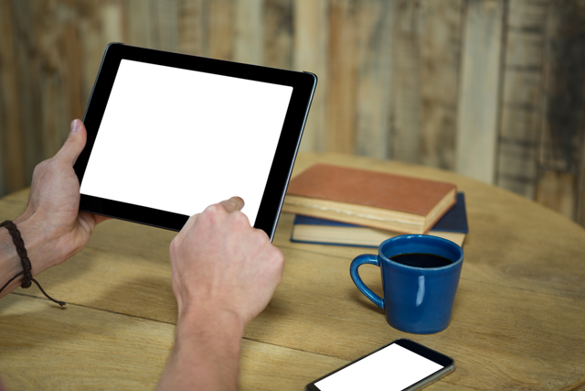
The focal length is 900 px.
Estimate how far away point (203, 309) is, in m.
0.825
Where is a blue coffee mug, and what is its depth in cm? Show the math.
Pixel: (414, 283)
Edge pixels: (378, 248), (450, 317)
Size in pixels = √((450 - 378)² + (317 - 248)²) = 100 px
True size ≈ 9.6 cm
Distance = focal length · true size / size in pixels = 900 · 9.6 / 100 = 86.4 cm
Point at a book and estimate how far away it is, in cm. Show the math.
Pixel: (373, 234)
Edge pixels: (291, 234), (466, 223)
Size in pixels = √((466 - 291)² + (234 - 223)²) = 175 px
True size ≈ 20.9 cm
Distance = focal length · true size / size in pixels = 900 · 20.9 / 175 = 107.5 cm
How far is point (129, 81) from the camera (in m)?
1.002
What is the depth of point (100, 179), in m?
0.991
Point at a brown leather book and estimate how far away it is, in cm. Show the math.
Pixel: (368, 198)
Edge pixels: (288, 190), (452, 205)
Size in pixels = √((452 - 288)² + (205 - 190)²) = 165 px
True size ≈ 19.9 cm
Distance = focal length · true size / size in pixels = 900 · 19.9 / 165 = 108.5 cm
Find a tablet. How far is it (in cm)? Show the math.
Pixel: (189, 136)
Edge pixels: (85, 146), (303, 125)
Size in pixels = √((303 - 85)² + (146 - 125)²) = 219 px
True size ≈ 23.5 cm
Distance = focal length · true size / size in pixels = 900 · 23.5 / 219 = 96.6 cm
